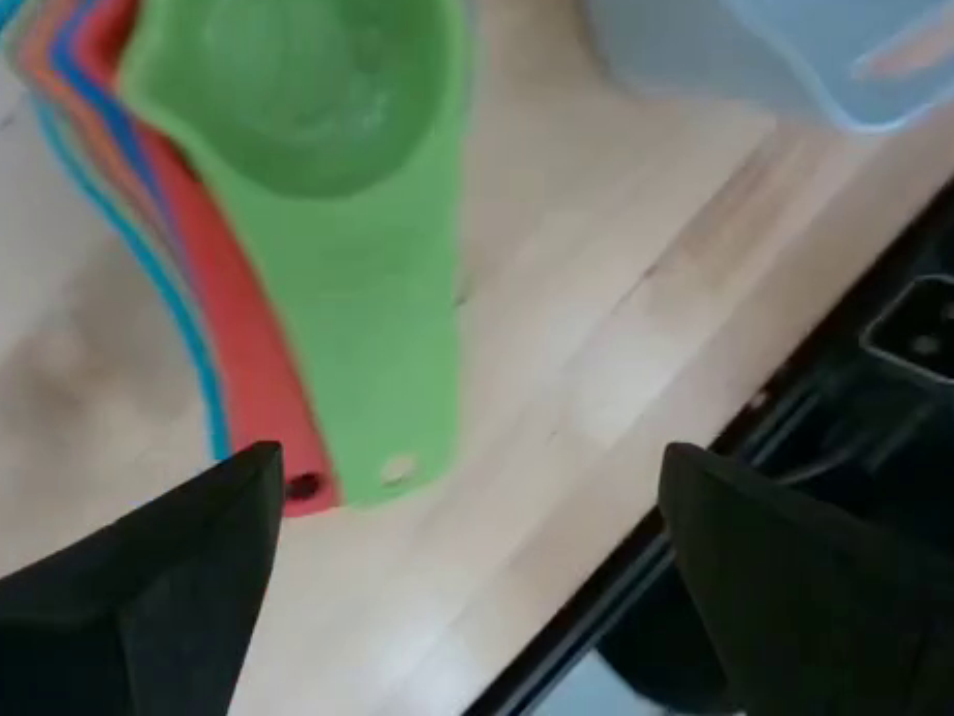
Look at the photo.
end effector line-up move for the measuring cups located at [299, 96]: Left: 30mm / up: 57mm.
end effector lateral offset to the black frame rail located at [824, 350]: Right: 173mm.
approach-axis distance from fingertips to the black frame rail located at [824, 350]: 179mm.
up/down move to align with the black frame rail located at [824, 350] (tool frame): Down: 44mm.
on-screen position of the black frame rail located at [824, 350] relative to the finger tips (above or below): Above.
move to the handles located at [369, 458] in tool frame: Left: 19mm / down: 21mm / forward: 41mm.
